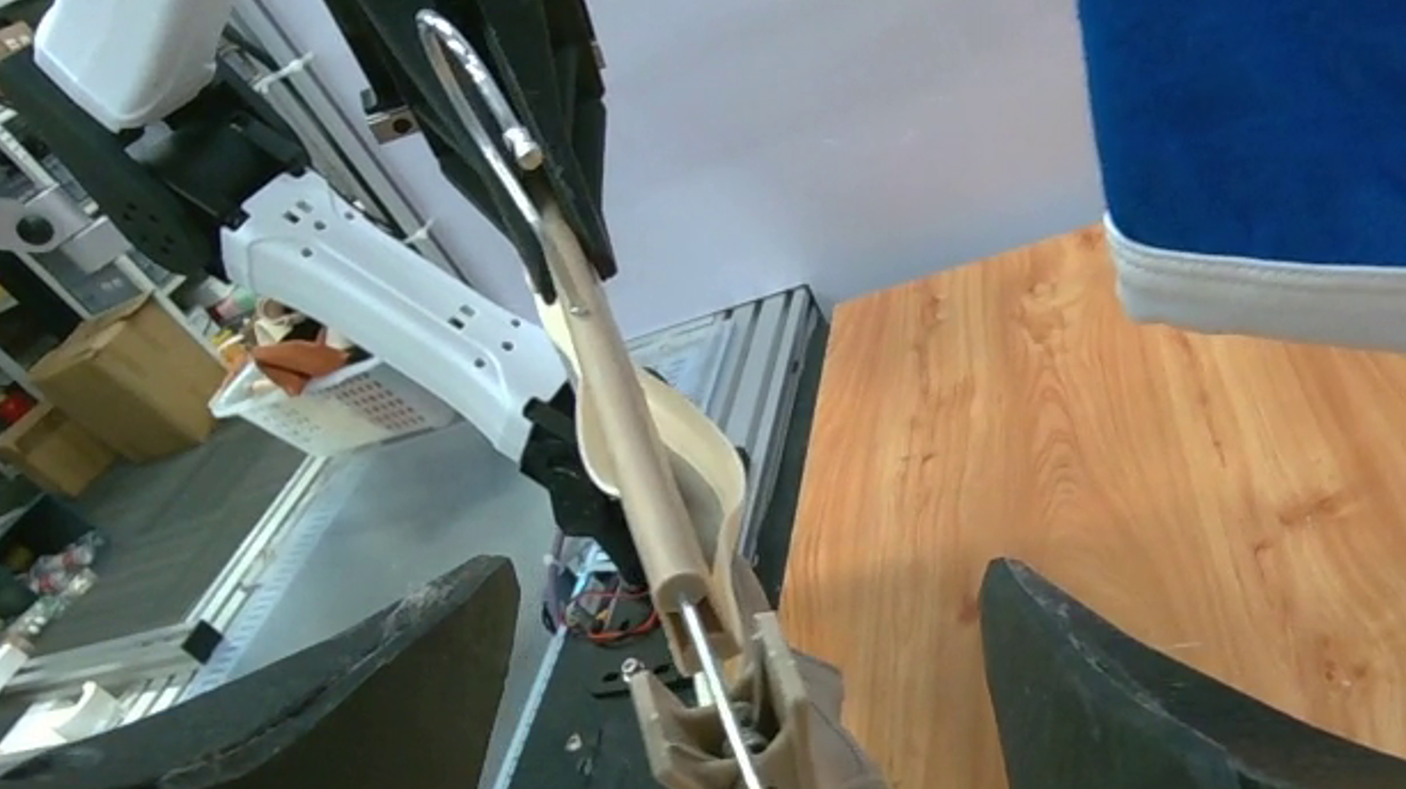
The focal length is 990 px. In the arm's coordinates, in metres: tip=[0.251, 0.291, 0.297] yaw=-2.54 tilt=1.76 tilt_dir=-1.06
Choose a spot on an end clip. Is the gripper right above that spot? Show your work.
End clip: at (723, 748)
Going straight down, the gripper lands at: (803, 664)
Offset right in the image ≈ -0.018 m
Offset up in the image ≈ -0.006 m
Image right, in the arm's axes = (cos(yaw), sin(yaw)) = (cos(-2.54), sin(-2.54)) = (-0.824, -0.566)
Image up, in the arm's axes = (-sin(yaw), cos(yaw)) = (0.566, -0.824)
Move = offset right * image right + offset up * image up = -0.018 * (-0.824, -0.566) + (-0.006) * (0.566, -0.824) = (0.011, 0.015) m
Goal = tip + move = (0.251, 0.291) + (0.011, 0.015) = (0.262, 0.306) m
Length of the move = sqrt(0.011^2 + 0.015^2) = 0.019 m
Lined up (within 0.02 m)? 0.019 < 0.02, so yes
